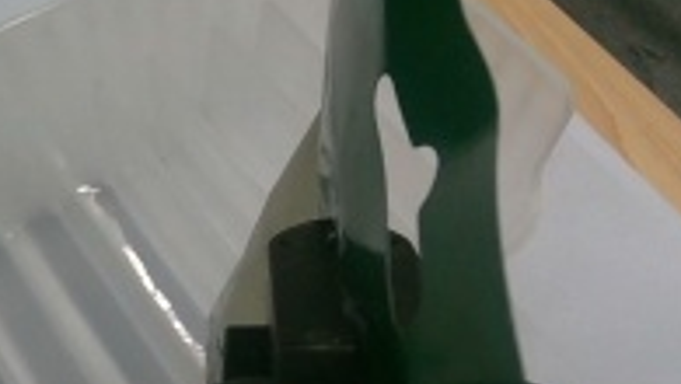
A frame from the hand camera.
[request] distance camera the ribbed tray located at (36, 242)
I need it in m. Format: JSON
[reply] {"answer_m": 0.289}
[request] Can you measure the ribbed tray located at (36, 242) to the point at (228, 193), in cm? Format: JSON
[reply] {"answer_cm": 7.9}
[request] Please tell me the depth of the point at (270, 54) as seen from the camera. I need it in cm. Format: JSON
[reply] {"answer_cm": 31.1}
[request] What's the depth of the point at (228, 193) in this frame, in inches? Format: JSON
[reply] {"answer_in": 12.3}
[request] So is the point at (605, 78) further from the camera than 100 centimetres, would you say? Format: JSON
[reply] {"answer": false}
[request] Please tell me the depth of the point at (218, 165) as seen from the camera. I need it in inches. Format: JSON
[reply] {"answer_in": 12.6}
